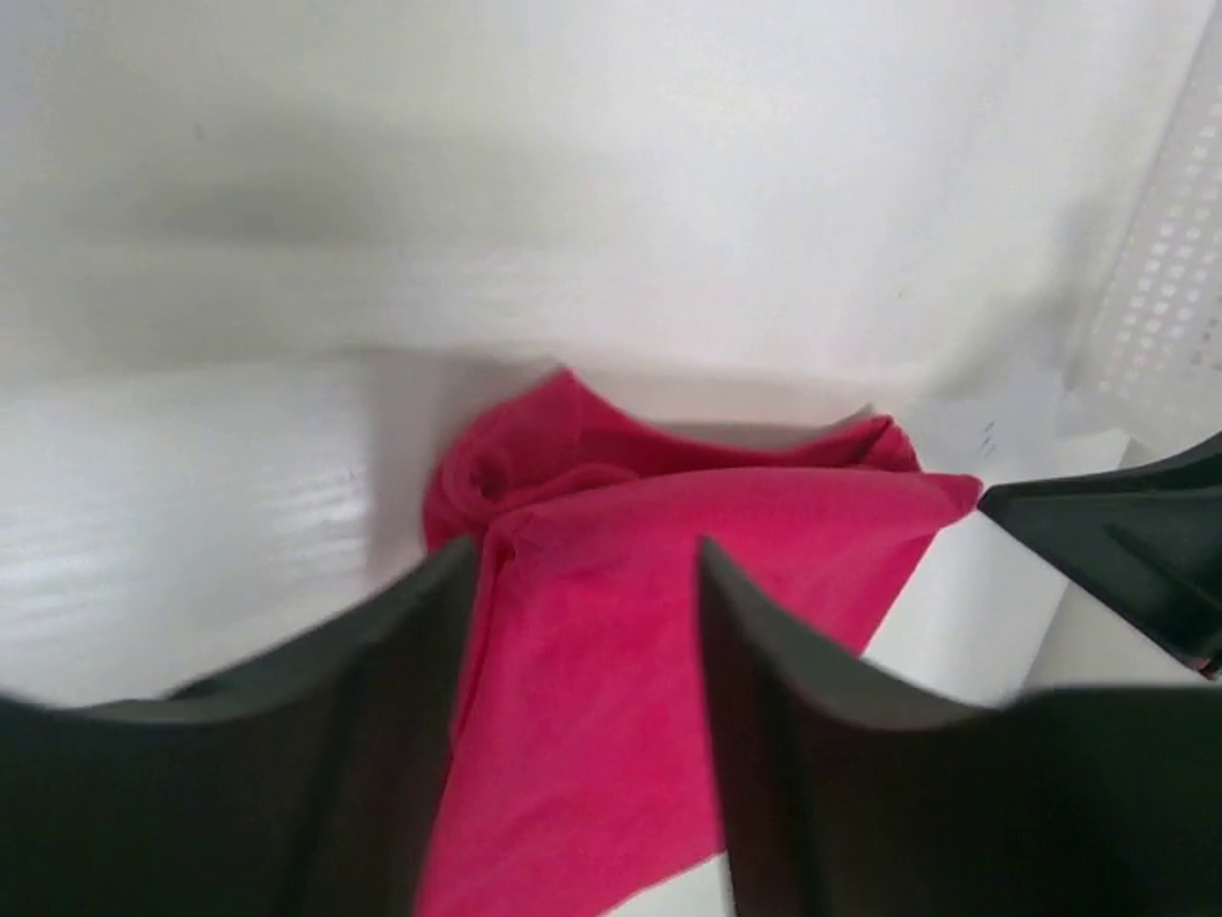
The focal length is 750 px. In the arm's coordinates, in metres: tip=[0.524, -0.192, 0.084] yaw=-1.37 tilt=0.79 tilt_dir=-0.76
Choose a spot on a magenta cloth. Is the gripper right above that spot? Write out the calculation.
Magenta cloth: at (650, 631)
Going straight down, the gripper lands at: (424, 440)
Gap right in the image ≈ 0.052 m
Gap up in the image ≈ -0.068 m
Image right, in the arm's axes = (cos(yaw), sin(yaw)) = (cos(-1.37), sin(-1.37)) = (0.199, -0.980)
Image up, in the arm's axes = (-sin(yaw), cos(yaw)) = (0.980, 0.199)
Move = gap right · image right + gap up · image up = 0.052 · (0.199, -0.980) + (-0.068) · (0.980, 0.199) = (-0.056, -0.064) m
Target = tip + move = (0.524, -0.192) + (-0.056, -0.064) = (0.468, -0.256) m
Distance to move = √((-0.056)² + (-0.064)²) = 0.085 m
Lined up (within 0.02 m)? 0.085 ≥ 0.02, so no
